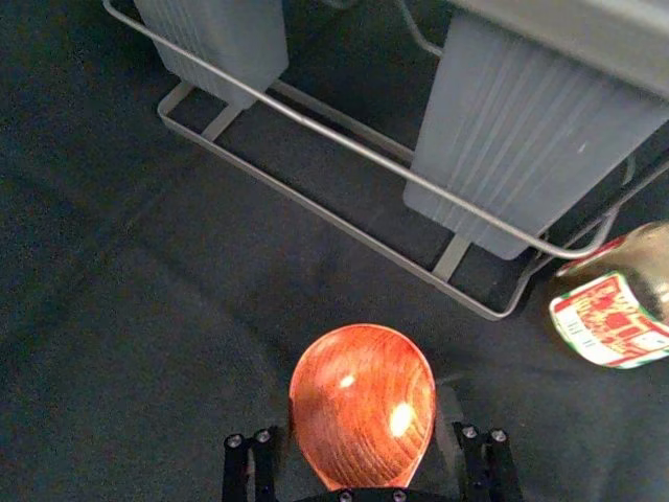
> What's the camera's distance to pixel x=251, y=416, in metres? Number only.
0.205
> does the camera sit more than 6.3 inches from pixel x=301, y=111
Yes.
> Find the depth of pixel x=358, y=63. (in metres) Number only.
0.285
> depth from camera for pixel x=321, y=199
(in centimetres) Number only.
24.8
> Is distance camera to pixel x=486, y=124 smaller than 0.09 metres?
No.
